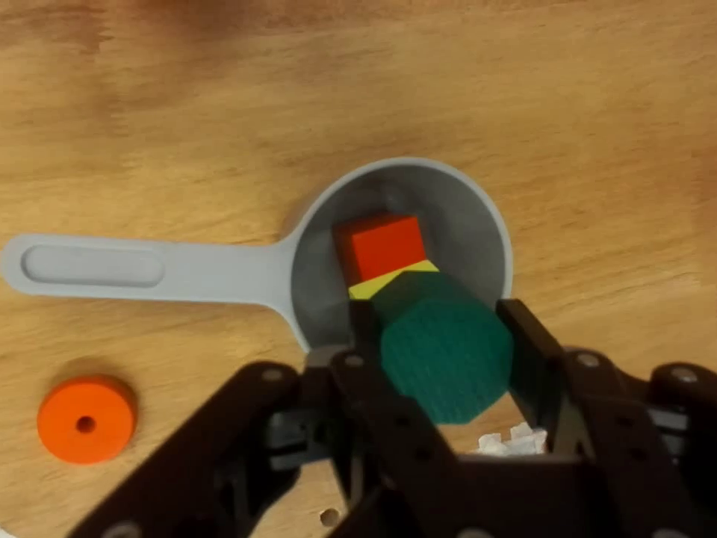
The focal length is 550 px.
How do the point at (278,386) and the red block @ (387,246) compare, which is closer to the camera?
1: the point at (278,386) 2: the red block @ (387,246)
1
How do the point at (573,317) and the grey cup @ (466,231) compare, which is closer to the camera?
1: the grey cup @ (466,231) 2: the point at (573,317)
1
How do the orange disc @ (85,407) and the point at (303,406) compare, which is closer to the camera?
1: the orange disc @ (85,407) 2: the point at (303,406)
2
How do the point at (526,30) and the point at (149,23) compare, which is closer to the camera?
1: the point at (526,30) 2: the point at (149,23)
2
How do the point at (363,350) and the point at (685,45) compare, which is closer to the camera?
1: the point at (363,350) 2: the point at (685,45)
1
